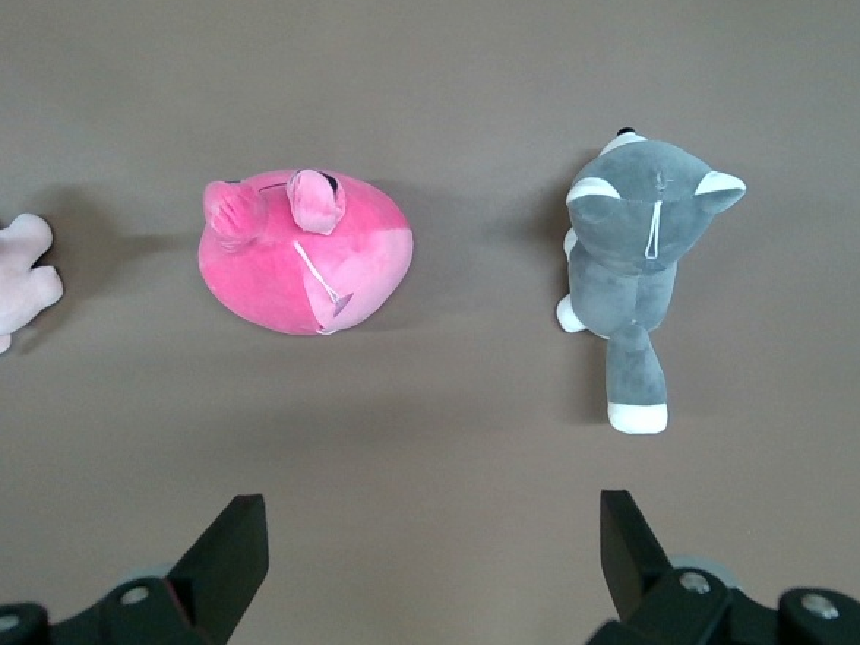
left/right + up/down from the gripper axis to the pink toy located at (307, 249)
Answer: left: 11.7 cm, up: 6.3 cm
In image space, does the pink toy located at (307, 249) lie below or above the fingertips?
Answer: above
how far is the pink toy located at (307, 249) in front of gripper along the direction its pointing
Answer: 29.8 cm
